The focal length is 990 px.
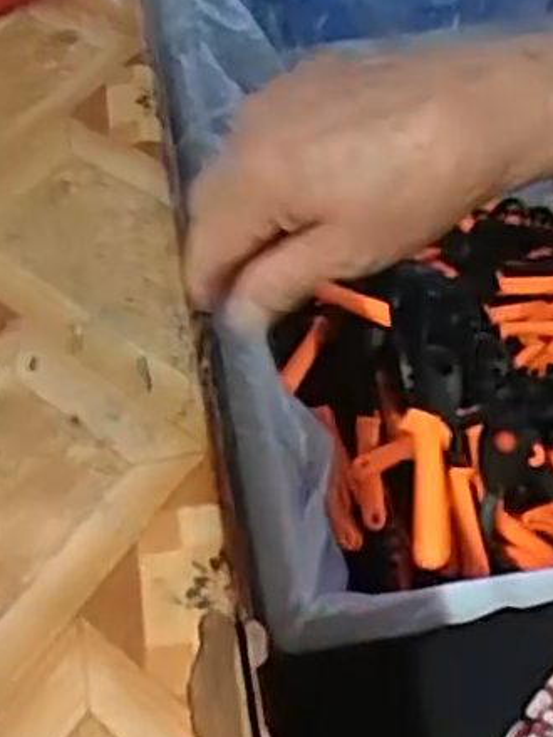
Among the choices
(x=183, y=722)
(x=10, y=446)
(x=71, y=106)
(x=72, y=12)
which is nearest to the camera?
(x=183, y=722)

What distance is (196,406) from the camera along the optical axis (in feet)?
1.228

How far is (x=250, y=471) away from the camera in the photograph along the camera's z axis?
61.3 centimetres

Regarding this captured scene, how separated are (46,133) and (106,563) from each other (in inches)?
9.21

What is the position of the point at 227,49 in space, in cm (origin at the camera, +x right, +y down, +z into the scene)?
(-4.5, -29.7, 89.9)

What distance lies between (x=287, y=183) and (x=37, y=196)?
170 mm

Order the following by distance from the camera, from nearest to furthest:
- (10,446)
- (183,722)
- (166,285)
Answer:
1. (183,722)
2. (10,446)
3. (166,285)

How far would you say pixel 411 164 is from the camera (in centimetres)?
31.3

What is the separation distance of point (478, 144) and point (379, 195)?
0.112 feet

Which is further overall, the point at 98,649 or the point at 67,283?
the point at 67,283

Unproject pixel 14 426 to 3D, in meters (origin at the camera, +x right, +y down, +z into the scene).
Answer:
(-0.097, 0.021, 0.366)

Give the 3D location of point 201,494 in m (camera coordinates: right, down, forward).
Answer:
(-0.026, 0.044, 0.352)

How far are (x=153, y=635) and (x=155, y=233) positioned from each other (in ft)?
0.590

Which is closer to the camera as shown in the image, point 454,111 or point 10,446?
point 454,111

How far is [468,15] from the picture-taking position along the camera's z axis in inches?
44.85

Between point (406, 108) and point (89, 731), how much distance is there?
213 millimetres

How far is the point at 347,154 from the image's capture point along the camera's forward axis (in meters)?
0.314

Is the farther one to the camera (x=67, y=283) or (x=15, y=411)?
(x=67, y=283)

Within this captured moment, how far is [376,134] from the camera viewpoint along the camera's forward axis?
0.313 m

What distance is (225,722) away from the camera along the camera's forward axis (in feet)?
0.999

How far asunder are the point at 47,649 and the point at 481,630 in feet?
0.933

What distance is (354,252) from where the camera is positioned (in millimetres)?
332

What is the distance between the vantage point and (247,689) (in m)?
0.313
